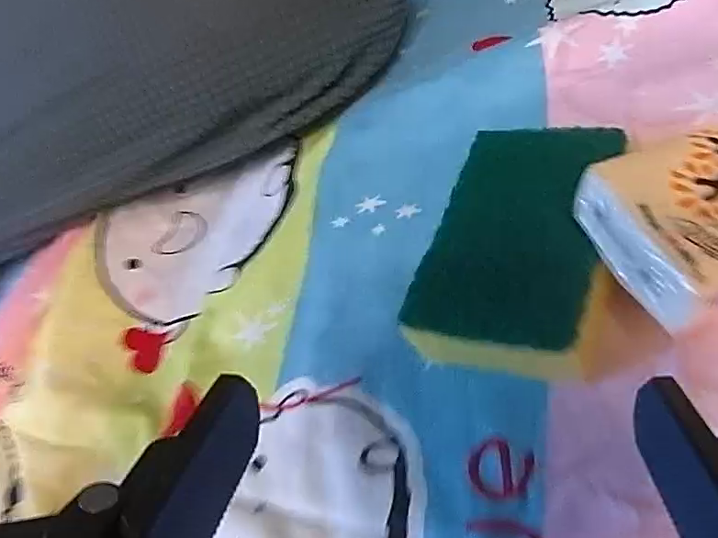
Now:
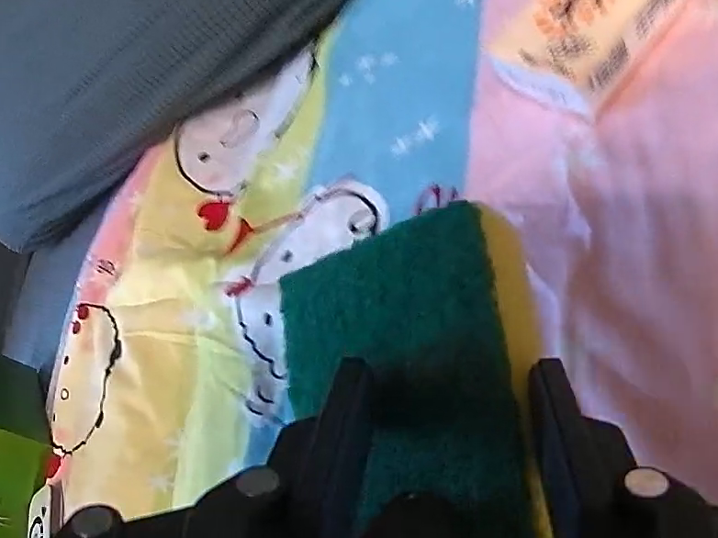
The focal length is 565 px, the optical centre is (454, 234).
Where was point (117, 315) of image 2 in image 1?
[16, 442]
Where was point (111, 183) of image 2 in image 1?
[13, 256]
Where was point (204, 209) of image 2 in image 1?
[130, 337]
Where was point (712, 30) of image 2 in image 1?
out of view
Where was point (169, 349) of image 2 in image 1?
hidden
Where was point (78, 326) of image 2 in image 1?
out of view
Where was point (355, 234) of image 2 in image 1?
[368, 471]
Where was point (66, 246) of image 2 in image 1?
out of view
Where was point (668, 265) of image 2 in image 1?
out of view
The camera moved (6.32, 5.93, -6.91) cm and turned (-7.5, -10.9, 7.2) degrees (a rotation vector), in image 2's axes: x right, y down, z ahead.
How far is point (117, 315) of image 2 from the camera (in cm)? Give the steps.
In image 1: (16, 442)
Lens distortion: too large to triangulate
Estimated depth ≈ 38.6 cm
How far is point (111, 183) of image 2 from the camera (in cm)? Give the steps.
In image 1: (13, 256)
Lens distortion: too large to triangulate
Estimated depth ≈ 49.3 cm
